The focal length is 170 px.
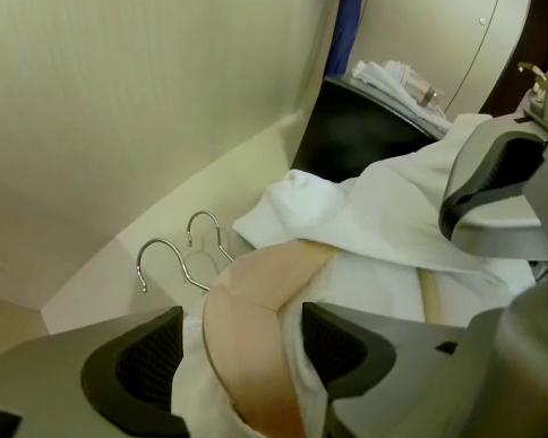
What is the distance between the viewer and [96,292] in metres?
0.158

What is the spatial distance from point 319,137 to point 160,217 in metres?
0.319

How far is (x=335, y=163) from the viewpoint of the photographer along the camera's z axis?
1.073 ft

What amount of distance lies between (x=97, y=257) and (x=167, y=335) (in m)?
0.258

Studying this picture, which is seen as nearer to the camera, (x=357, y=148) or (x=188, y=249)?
(x=188, y=249)

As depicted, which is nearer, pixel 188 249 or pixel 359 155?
pixel 188 249

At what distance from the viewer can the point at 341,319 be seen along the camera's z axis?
0.066 metres

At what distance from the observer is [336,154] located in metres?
0.314

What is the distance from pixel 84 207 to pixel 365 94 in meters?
0.437

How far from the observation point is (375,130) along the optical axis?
25.5 centimetres

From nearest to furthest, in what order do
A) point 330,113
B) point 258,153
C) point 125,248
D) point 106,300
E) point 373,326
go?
point 373,326
point 106,300
point 125,248
point 330,113
point 258,153

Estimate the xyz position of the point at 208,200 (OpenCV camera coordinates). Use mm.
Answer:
(-114, -33, 285)

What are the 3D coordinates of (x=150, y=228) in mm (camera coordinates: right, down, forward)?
(-198, 14, 231)

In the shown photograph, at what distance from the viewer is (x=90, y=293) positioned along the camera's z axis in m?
0.153

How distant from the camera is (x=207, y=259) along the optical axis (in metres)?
0.243

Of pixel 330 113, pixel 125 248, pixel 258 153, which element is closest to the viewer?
pixel 125 248

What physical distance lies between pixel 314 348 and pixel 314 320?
0.050 feet

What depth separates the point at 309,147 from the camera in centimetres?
32.8

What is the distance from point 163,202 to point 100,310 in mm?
205

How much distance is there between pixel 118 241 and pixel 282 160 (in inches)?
14.57

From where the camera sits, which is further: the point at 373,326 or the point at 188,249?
the point at 188,249

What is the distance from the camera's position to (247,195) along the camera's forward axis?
0.318 meters

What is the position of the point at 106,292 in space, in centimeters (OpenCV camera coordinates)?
(-23.8, 10.9, 16.5)
